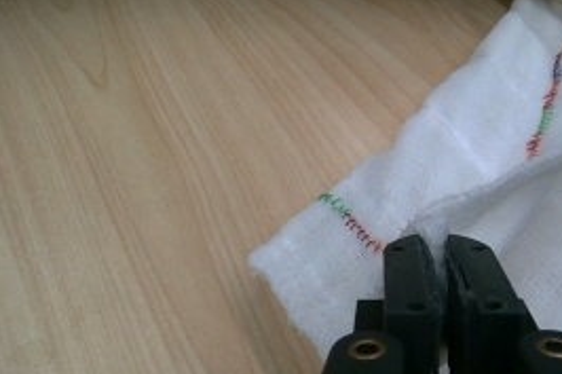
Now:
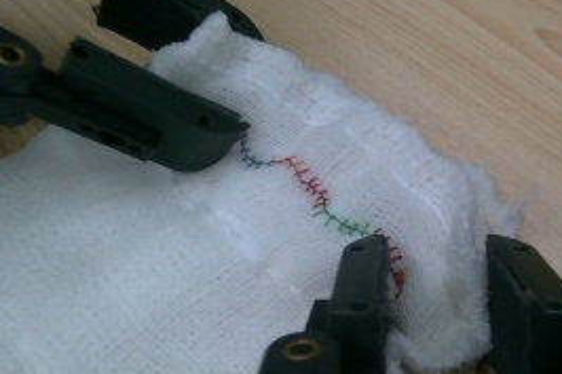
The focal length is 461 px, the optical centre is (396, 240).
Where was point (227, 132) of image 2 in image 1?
moved
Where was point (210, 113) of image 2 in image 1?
moved
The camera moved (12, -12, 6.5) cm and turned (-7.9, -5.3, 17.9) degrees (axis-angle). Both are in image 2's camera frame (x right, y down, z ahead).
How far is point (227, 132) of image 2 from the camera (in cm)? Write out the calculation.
In image 1: it moved, so can't triangulate
Estimated depth ≈ 11.1 cm
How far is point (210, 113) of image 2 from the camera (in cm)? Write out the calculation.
In image 1: it moved, so can't triangulate
Estimated depth ≈ 11.5 cm
